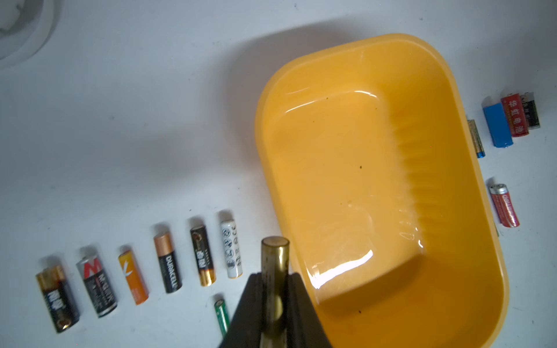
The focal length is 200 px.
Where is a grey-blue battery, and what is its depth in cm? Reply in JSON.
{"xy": [494, 112], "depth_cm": 23.0}
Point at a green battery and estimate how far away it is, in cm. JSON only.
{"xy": [221, 312], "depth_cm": 18.0}
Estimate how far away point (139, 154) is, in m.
0.18
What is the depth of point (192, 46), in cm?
18.8
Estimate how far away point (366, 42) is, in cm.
14.6
